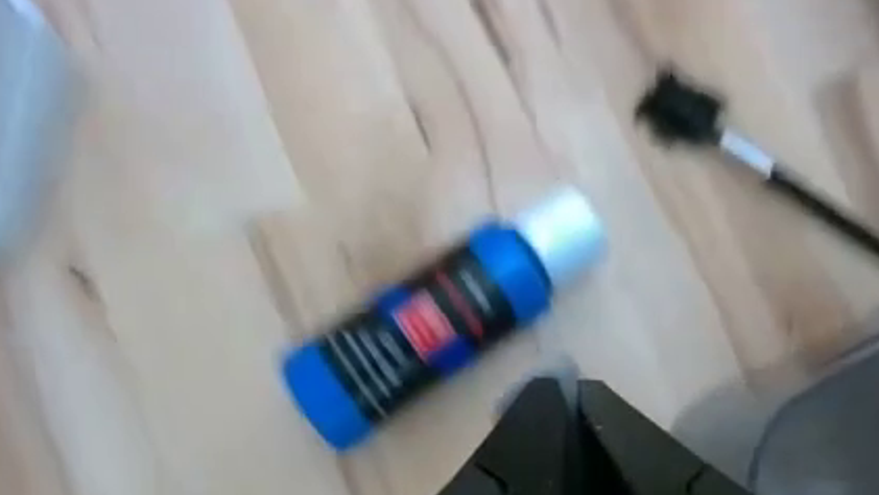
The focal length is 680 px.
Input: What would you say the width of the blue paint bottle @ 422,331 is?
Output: 2.9 cm
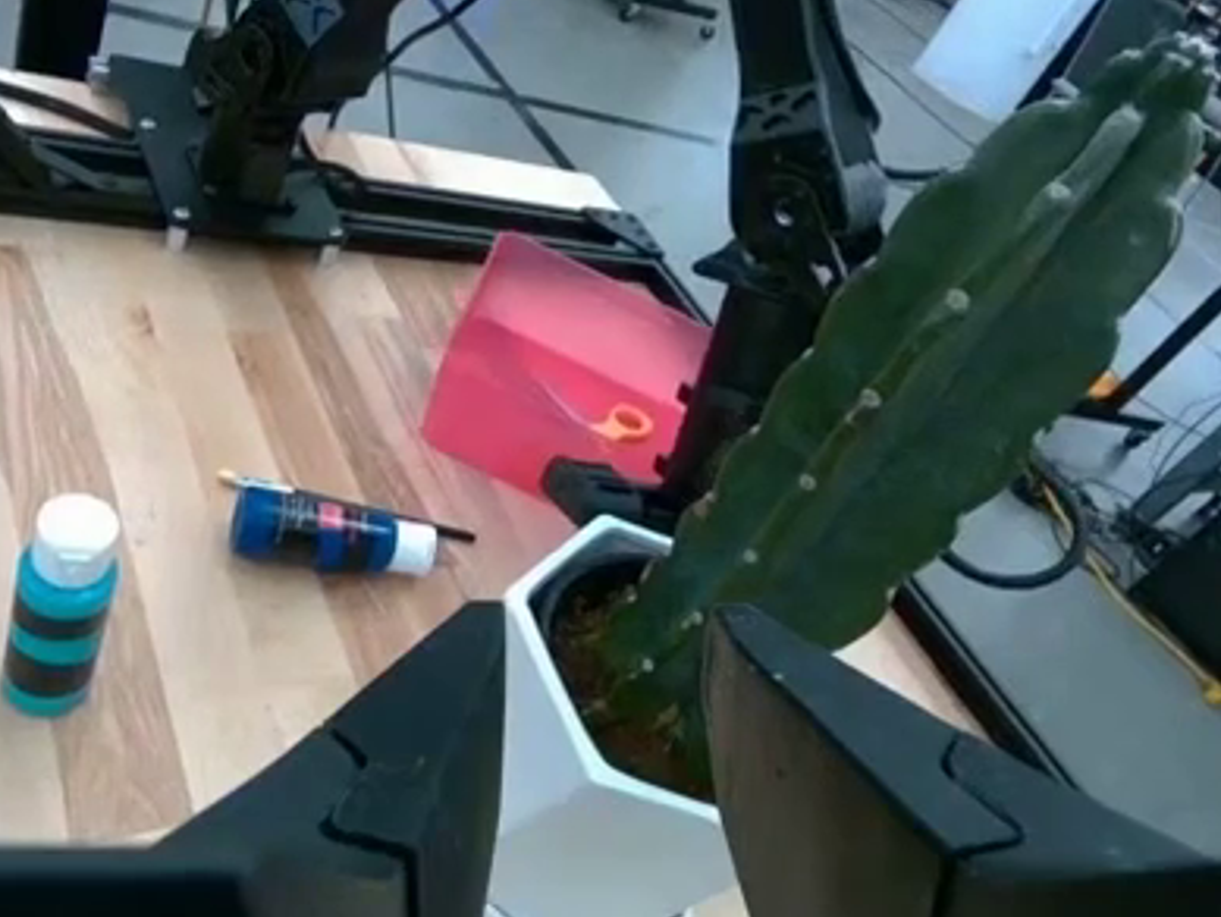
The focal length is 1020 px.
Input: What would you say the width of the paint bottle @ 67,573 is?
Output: 3.1 cm
